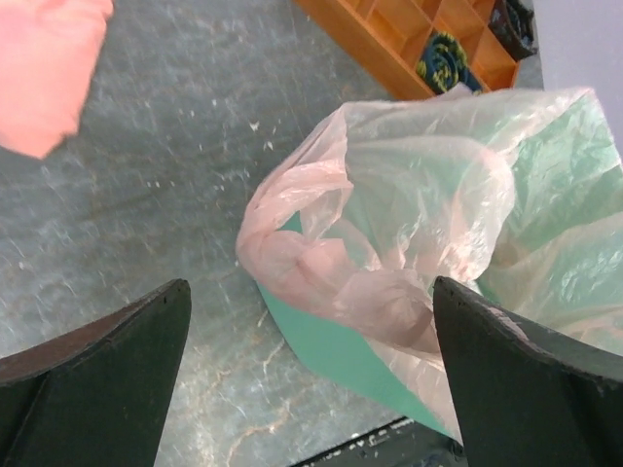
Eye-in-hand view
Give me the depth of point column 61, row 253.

approx. 33.0 cm

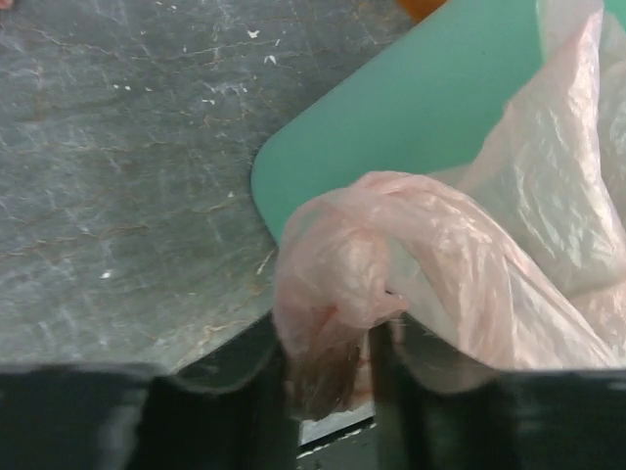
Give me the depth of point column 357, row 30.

approx. 42.2 cm

